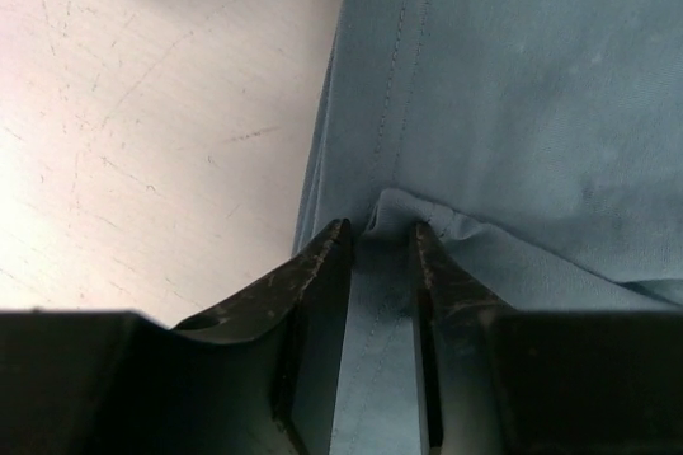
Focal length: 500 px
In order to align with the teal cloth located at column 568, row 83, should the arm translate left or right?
right

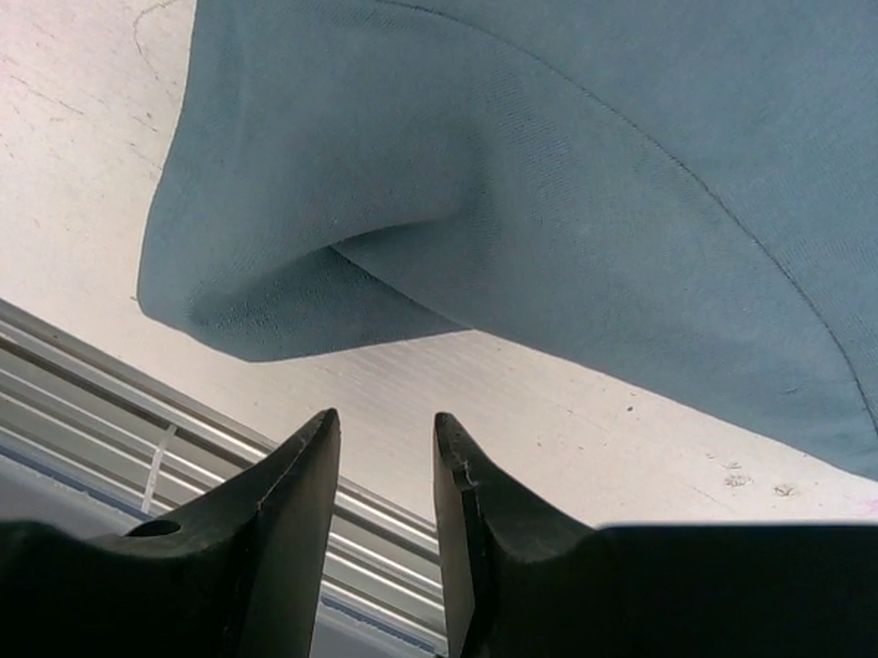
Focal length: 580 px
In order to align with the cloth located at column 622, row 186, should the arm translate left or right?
right

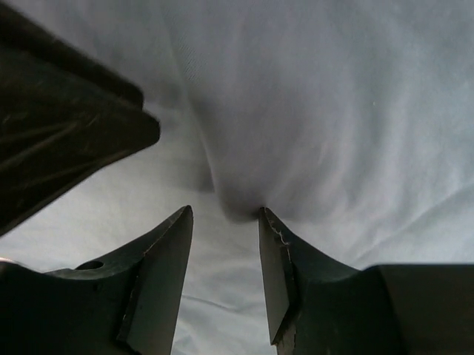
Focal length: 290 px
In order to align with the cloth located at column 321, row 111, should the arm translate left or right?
right

